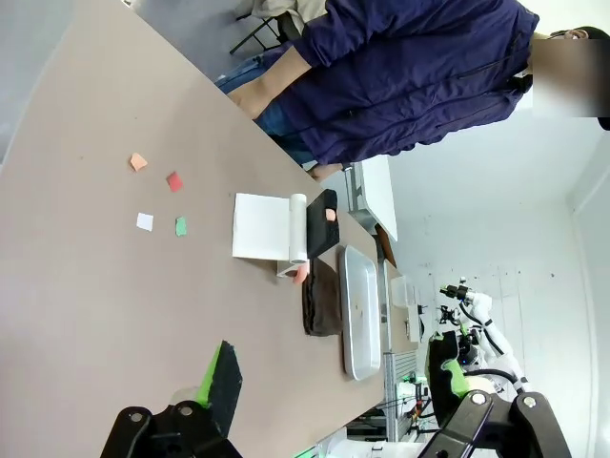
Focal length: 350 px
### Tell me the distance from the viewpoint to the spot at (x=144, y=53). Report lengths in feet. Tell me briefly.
Its depth is about 1.2 feet.

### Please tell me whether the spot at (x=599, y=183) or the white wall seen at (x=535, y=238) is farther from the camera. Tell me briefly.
The farther one is the white wall seen at (x=535, y=238).

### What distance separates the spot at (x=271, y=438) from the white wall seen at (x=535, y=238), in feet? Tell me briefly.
13.7 feet

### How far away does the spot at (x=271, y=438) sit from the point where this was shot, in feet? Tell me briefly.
Approximately 1.6 feet.

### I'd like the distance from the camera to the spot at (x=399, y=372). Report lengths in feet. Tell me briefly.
7.3 feet, roughly.

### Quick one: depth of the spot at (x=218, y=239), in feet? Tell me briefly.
I'd estimate 1.6 feet.

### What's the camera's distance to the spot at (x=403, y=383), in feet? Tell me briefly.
Approximately 7.4 feet.

